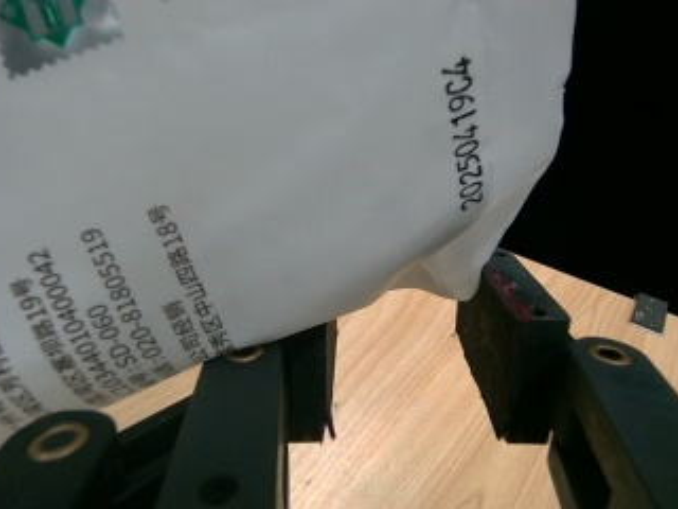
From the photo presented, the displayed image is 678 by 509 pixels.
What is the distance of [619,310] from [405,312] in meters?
0.161

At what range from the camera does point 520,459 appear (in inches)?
8.61

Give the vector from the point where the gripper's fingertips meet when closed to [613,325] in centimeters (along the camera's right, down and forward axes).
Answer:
(17.9, 4.2, 20.1)

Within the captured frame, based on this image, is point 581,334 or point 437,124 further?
point 581,334

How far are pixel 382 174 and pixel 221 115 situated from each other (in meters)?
0.021

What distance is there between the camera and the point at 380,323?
301 millimetres

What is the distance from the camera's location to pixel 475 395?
0.827 ft

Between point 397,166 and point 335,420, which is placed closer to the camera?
point 397,166

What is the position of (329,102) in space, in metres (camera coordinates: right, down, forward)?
(-0.001, -0.018, 0.055)

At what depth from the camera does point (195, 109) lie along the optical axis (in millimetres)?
53

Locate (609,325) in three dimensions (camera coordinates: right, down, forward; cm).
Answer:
(18.9, 5.0, 31.4)

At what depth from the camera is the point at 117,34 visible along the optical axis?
50 mm

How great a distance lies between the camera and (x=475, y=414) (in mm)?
241

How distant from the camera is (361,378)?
0.259 m

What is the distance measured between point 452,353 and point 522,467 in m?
0.080

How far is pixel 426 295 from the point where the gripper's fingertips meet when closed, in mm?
224

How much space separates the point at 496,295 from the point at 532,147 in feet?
0.088

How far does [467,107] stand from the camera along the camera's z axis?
0.191ft

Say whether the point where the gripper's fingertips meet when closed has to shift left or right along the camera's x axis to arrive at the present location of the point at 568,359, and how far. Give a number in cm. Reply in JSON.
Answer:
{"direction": "right", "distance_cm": 2.2}

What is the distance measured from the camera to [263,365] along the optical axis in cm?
6.6

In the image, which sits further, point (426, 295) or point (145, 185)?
point (426, 295)

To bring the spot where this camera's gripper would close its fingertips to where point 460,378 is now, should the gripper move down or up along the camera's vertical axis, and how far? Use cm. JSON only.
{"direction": "down", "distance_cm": 6.4}

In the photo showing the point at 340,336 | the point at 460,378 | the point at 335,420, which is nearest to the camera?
the point at 335,420

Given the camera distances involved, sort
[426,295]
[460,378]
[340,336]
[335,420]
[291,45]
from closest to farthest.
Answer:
[291,45] → [335,420] → [460,378] → [340,336] → [426,295]

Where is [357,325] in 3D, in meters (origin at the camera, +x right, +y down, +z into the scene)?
(0.012, 0.046, 0.298)
